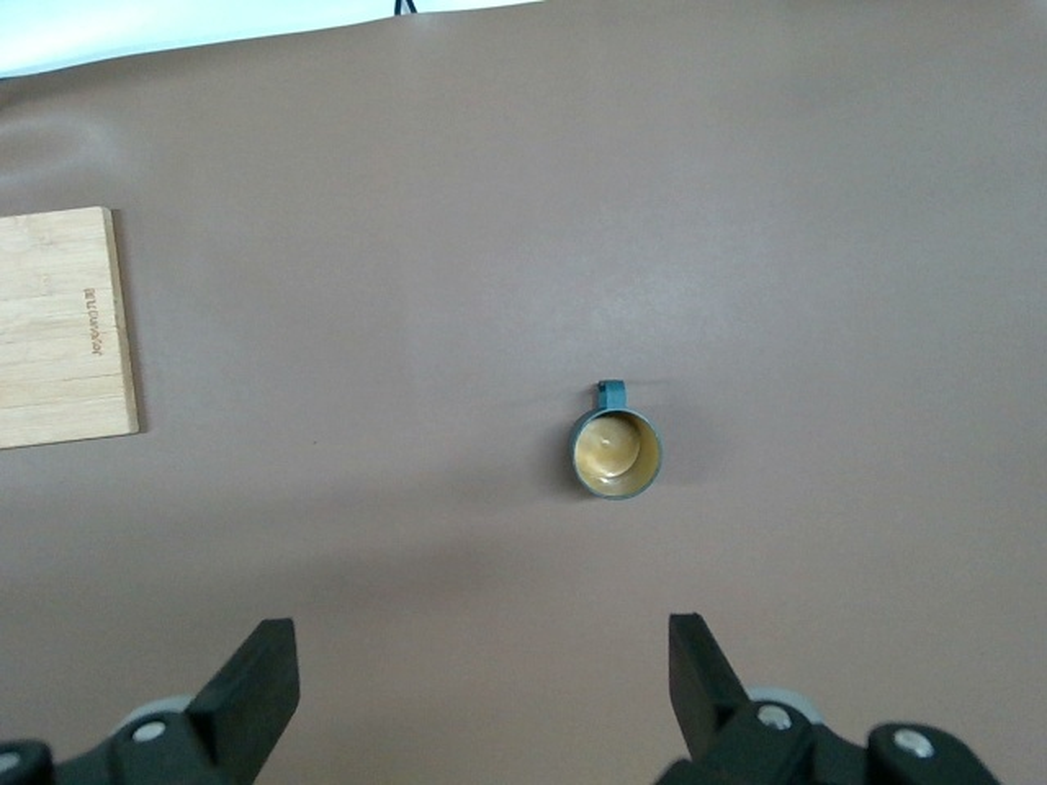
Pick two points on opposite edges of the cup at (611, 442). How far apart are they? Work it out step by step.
Real span ~ 8.9 cm
Edge pixels: (575, 468), (646, 418)
Span in pixels = sqrt((646 - 575)**2 + (468 - 418)**2) = 87 px
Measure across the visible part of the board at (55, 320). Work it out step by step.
Real span ~ 23.6 cm
Edge pixels: (43, 212), (70, 440)
Span in pixels = sqrt((70 - 43)**2 + (440 - 212)**2) = 230 px
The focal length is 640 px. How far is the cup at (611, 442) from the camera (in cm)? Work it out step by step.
Distance = focal length * real span / span in pixels = 640 * 8.9 / 87 = 65.5 cm
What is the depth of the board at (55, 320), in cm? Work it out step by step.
Distance = focal length * real span / span in pixels = 640 * 23.6 / 230 = 65.7 cm
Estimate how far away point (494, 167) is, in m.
0.654
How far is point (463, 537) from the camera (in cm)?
66.8
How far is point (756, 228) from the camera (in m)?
0.651
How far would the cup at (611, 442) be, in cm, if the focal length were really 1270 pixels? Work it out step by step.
Distance = focal length * real span / span in pixels = 1270 * 8.9 / 87 = 129.9 cm
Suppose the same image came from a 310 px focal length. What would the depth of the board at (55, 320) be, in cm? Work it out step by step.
Distance = focal length * real span / span in pixels = 310 * 23.6 / 230 = 31.8 cm
